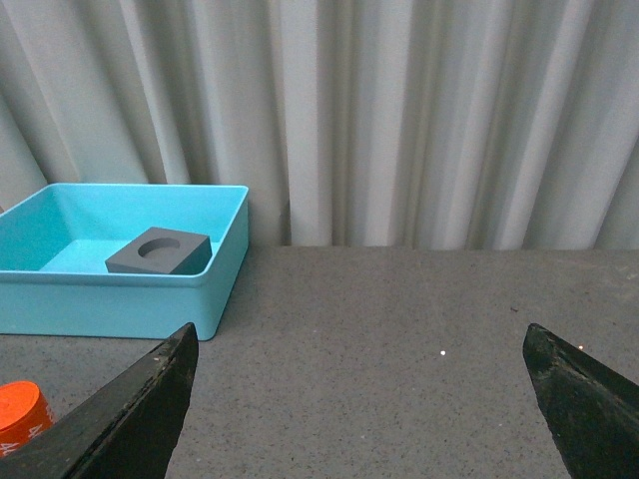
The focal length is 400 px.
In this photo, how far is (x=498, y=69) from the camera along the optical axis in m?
0.518

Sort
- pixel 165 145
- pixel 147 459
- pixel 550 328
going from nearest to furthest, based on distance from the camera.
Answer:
pixel 147 459 < pixel 550 328 < pixel 165 145

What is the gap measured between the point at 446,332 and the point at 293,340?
18.4 cm

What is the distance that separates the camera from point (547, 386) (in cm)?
8.9

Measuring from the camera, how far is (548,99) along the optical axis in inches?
20.52

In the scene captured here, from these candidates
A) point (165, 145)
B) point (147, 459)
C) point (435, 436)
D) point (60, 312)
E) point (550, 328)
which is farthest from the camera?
point (165, 145)

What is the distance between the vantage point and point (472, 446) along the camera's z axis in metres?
0.352

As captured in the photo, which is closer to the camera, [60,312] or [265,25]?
[60,312]

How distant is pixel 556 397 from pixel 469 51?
54.1 centimetres

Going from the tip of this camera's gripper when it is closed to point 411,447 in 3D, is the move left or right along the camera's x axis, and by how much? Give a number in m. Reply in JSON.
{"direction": "right", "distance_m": 0.074}

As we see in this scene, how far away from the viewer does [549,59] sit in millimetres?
501

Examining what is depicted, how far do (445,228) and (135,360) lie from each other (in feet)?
1.595

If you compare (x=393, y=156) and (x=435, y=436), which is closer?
(x=435, y=436)

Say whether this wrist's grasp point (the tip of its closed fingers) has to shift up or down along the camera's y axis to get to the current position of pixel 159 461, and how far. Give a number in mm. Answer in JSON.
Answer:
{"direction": "down", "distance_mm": 22}

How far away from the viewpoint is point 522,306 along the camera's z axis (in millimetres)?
517

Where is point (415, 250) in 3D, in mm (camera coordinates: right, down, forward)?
(153, 11, 639)

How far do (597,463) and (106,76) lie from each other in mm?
641

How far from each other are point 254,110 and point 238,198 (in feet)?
0.437

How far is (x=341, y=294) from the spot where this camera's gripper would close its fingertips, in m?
0.444

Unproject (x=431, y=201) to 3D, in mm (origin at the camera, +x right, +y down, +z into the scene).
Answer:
(182, -71, 651)

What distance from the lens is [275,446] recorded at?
35.4 cm

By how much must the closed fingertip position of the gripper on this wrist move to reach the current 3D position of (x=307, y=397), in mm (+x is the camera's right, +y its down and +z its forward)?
(-21, 132, 298)

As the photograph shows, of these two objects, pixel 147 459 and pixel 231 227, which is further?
pixel 231 227

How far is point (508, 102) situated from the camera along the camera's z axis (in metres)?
0.564

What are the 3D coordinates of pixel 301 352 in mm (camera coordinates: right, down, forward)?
(-22, 123, 450)

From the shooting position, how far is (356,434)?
1.192ft

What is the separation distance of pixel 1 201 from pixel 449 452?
2.293 ft
